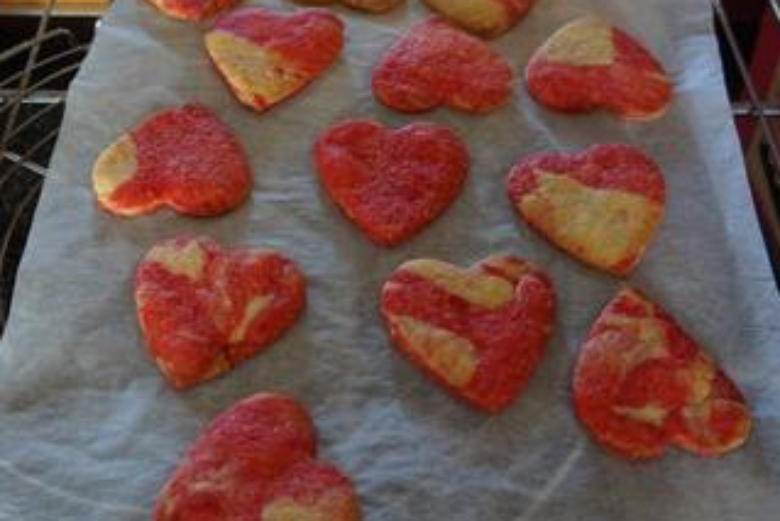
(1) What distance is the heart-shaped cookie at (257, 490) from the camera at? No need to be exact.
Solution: about 52 centimetres
